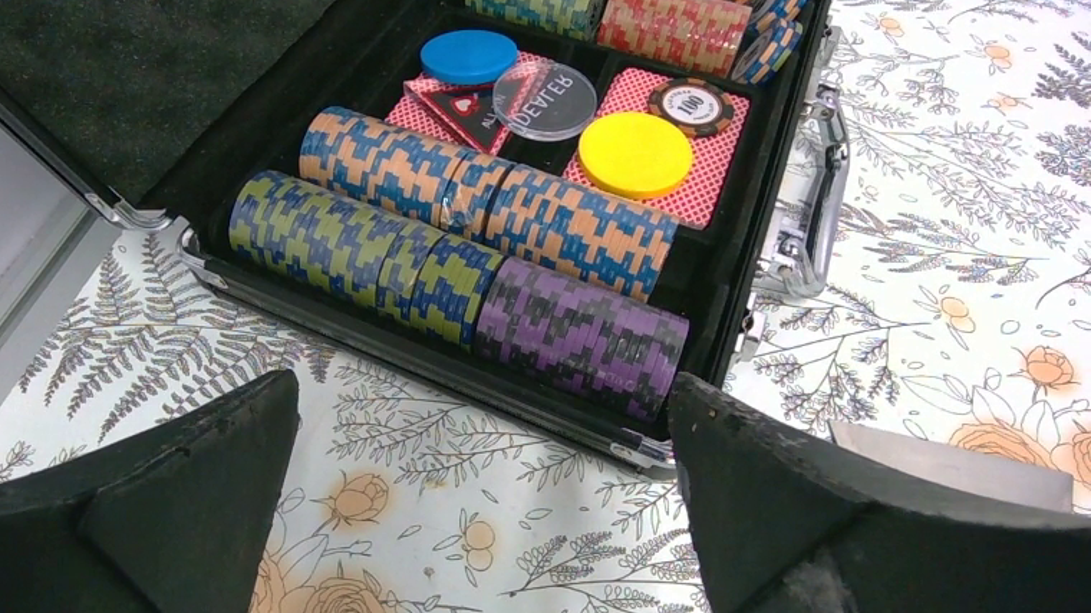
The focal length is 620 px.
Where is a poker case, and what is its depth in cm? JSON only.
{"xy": [748, 267], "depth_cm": 22.3}
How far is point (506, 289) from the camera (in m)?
0.212
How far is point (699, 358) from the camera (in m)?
0.206
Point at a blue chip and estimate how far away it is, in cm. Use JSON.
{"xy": [468, 56], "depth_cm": 31.3}
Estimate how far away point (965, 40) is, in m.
0.352
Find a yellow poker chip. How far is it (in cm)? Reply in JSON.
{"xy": [635, 154], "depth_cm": 27.0}
